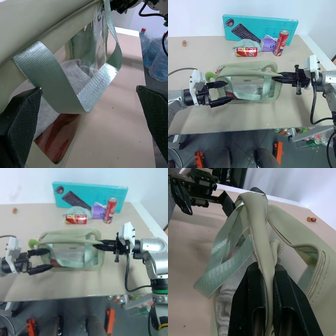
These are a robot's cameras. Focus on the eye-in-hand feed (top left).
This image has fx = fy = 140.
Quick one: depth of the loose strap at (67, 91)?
Approximately 4.2 in.
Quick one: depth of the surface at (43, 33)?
Approximately 3.9 in.
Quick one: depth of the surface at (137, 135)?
Approximately 8.7 in.
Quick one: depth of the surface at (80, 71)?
Approximately 10.1 in.
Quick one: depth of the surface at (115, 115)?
Approximately 9.8 in.
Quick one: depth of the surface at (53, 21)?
Approximately 3.8 in.
